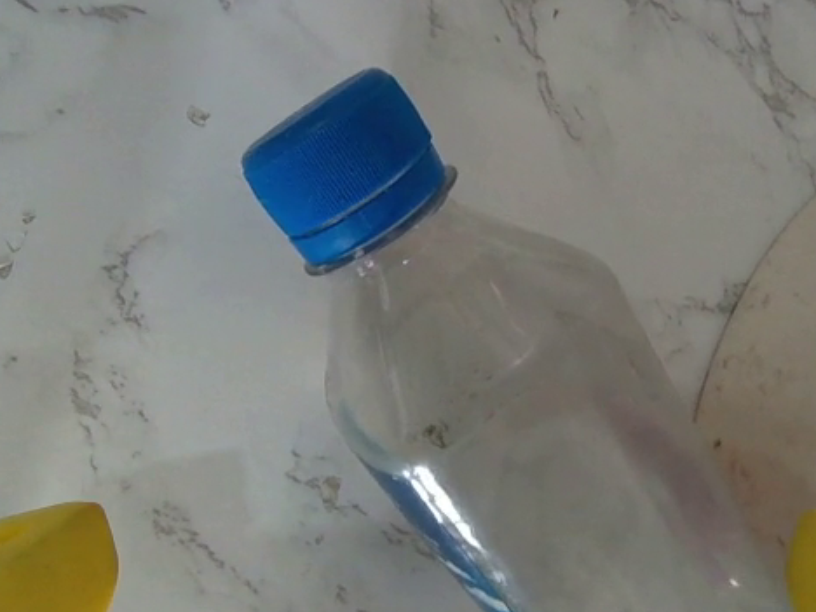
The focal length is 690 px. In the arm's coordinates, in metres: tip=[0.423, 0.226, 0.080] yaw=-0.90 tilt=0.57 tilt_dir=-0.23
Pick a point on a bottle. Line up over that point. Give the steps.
Bottle: pixel (504, 398)
Going straight down, the gripper lands at: (399, 492)
Error right in the picture ≈ 0.018 m
Error up in the picture ≈ 0.014 m
Picture right, in the arm's axes = (cos(yaw), sin(yaw)) = (cos(-0.90), sin(-0.90)) = (0.622, -0.783)
Picture up, in the arm's axes = (-sin(yaw), cos(yaw)) = (0.783, 0.622)
Move = error right × picture right + error up × picture up = 0.018 × (0.622, -0.783) + 0.014 × (0.783, 0.622) = (0.022, -0.005) m
Target = tip + move = (0.423, 0.226) + (0.022, -0.005) = (0.445, 0.221) m
Distance to move = √(0.022² + (-0.005)²) = 0.023 m
Lined up before moving (within 0.02 m)? 0.023 ≥ 0.02, so no
